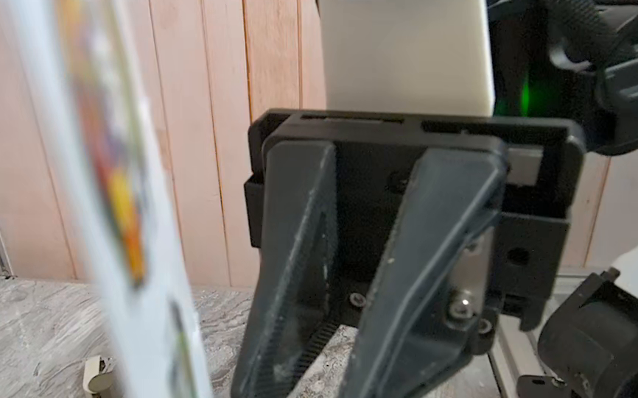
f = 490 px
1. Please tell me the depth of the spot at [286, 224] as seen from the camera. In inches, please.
5.2
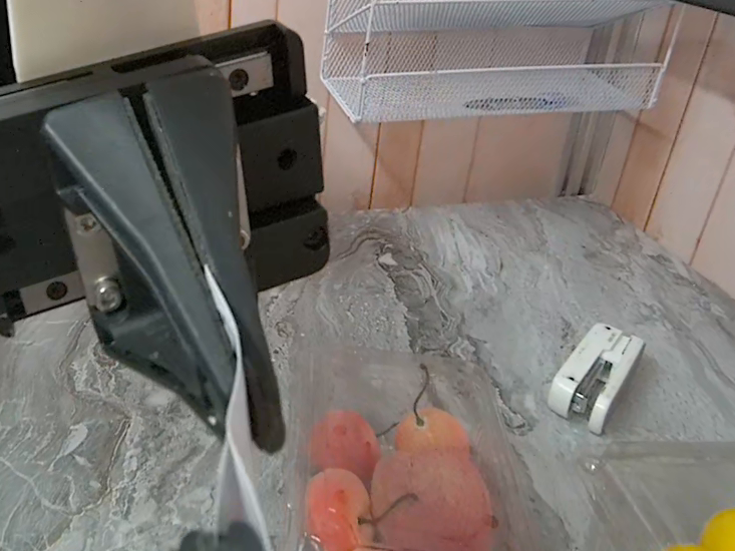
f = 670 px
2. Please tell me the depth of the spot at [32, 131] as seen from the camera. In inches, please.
5.9
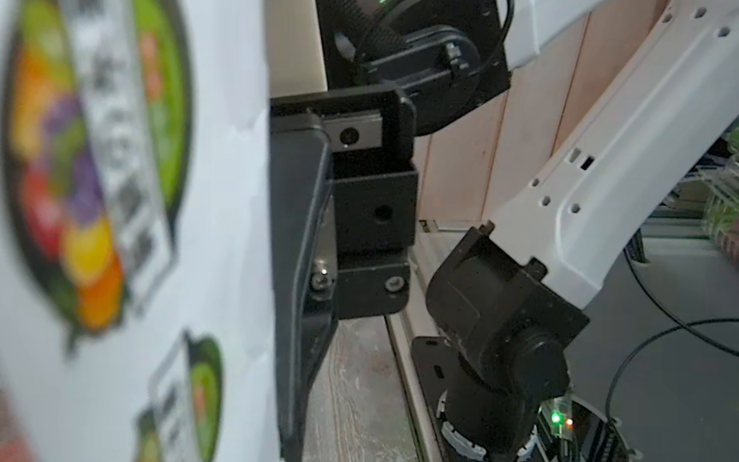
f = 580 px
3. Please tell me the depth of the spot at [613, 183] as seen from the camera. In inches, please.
14.4
